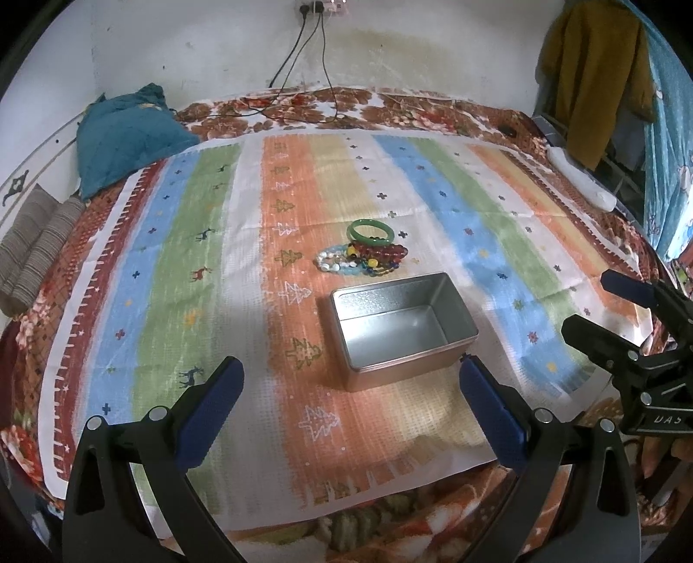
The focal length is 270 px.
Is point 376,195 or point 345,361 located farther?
point 376,195

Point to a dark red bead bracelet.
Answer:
[390, 252]

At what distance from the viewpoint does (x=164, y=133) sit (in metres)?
0.531

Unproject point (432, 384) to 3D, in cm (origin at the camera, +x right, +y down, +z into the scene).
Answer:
(9.2, 11.3, 28.0)

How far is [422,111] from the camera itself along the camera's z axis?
0.838 meters

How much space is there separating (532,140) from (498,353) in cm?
112.3

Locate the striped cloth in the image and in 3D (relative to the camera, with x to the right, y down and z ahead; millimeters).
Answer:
[475, 224], at (245, -120, 475)

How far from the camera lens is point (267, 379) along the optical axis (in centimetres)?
26.2

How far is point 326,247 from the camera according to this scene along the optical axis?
401 millimetres

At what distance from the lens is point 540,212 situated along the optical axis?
1.848 feet

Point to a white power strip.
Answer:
[584,182]

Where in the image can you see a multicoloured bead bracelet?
[373, 265]

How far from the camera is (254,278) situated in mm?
347

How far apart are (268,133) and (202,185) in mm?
294

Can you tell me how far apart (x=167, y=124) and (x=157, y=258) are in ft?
1.716

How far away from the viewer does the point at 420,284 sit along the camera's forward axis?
11.90 inches

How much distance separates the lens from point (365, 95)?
827mm

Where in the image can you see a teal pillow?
(129, 139)

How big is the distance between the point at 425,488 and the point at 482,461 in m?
0.050

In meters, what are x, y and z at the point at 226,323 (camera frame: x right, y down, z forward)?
(-0.154, 0.046, 0.300)

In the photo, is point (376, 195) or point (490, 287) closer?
point (490, 287)

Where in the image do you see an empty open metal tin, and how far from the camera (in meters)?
(405, 331), 0.314 meters

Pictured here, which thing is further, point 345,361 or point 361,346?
point 361,346
